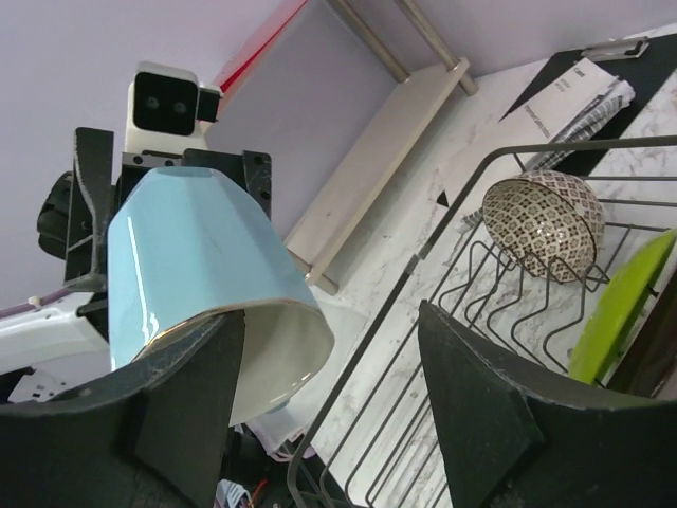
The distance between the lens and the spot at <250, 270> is 0.143 m.
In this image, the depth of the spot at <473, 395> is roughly 0.091 m.
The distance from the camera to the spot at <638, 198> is 0.416 m.
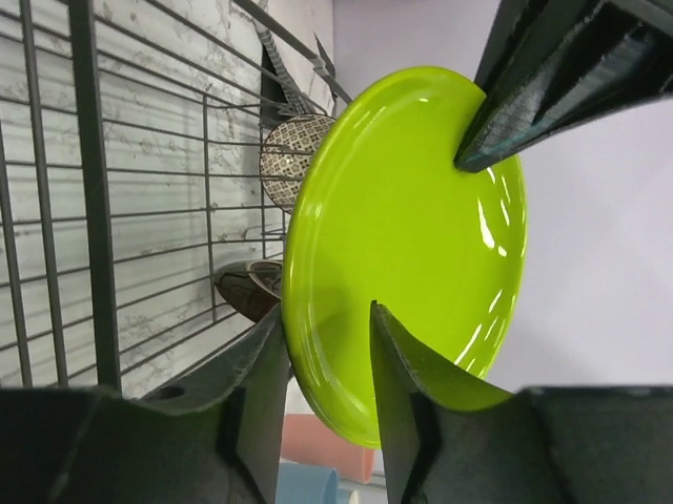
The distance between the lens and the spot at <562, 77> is 0.163 m.
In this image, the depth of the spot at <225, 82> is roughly 0.398 m.
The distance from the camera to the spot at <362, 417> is 0.152 m.
